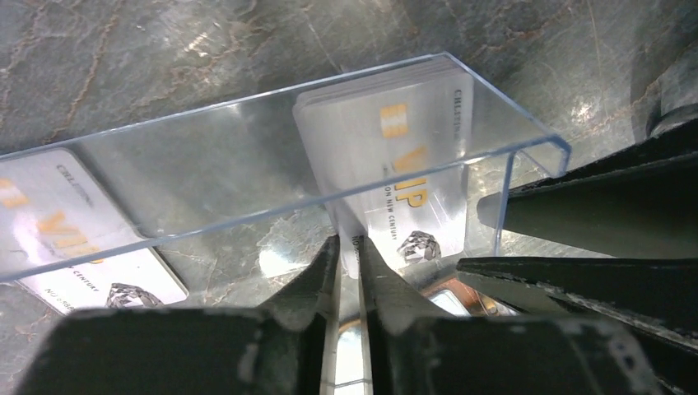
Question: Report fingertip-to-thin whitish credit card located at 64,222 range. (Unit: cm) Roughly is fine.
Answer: 11cm.

